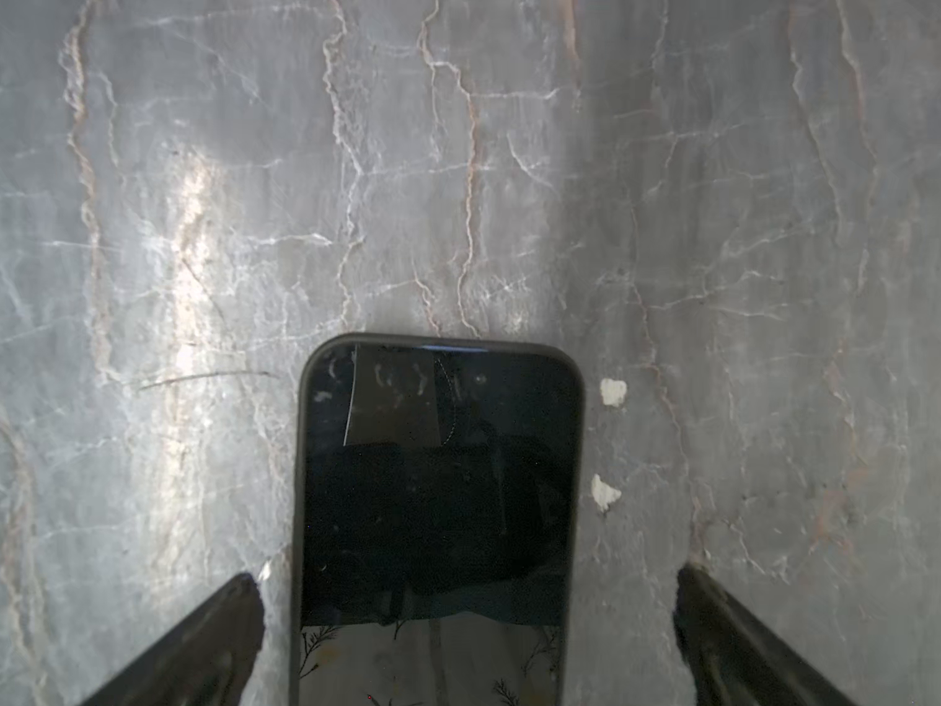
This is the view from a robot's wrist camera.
**Question:** left/right distance from the fingertips to the phone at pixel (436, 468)
Use inches.
**Answer:** left 0.3in

**Question:** Based on the wrist camera, what up or down move of the end effector aligns it with the phone? Use inches.
**Answer:** up 0.4in

**Question:** What distance separates the phone from the camera? Use inches.
**Answer:** 4.6in

